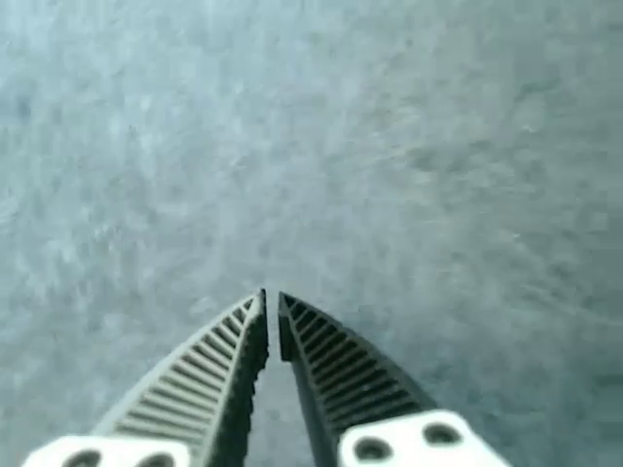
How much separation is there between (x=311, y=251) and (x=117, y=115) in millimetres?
95

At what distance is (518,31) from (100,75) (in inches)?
6.28

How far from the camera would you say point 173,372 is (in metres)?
0.096

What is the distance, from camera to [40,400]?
0.492 feet

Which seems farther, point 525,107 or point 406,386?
point 525,107

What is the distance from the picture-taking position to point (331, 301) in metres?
0.143

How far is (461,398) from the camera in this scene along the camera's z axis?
13.0cm

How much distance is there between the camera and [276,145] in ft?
0.520

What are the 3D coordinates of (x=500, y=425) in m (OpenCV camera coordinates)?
(0.055, 0.054, 0.127)

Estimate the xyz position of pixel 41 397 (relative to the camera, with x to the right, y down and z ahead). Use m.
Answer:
(-0.092, 0.055, 0.150)

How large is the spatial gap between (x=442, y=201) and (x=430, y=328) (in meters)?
0.041

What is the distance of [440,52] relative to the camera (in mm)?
157

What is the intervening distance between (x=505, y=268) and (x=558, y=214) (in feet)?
0.079

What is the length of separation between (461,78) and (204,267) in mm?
111

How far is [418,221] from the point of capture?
14.4 centimetres

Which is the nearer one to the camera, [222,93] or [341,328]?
[341,328]

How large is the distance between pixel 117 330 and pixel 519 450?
13.2cm

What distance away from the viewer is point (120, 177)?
0.166 meters

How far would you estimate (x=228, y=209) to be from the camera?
0.156 meters

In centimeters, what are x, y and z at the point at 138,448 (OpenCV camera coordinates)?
(-2.8, 3.4, 7.2)

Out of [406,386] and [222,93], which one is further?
[222,93]
